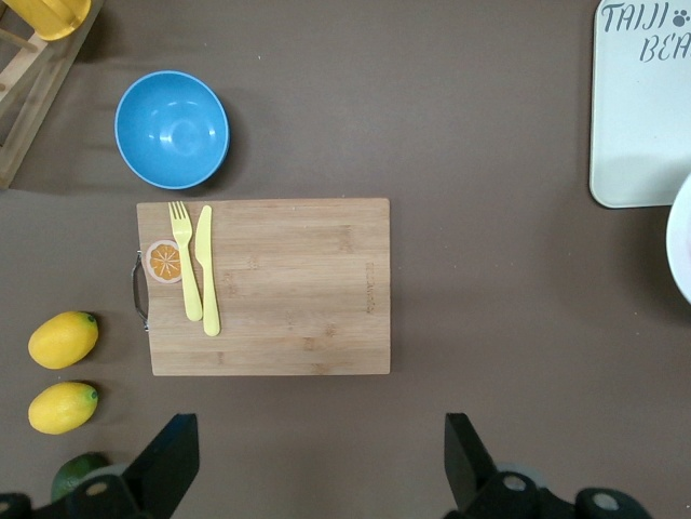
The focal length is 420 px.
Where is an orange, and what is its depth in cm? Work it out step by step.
Pixel: (162, 262)
Opposite edges: (163, 240), (163, 282)
Span in the image = 282 - 240 = 42 px
True span ≈ 5.6 cm
Distance from the camera = focal length * true span / span in the image = 420 * 5.6 / 42 = 56.0 cm
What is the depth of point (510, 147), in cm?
54.0
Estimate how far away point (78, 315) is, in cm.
55.6
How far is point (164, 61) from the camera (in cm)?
53.1
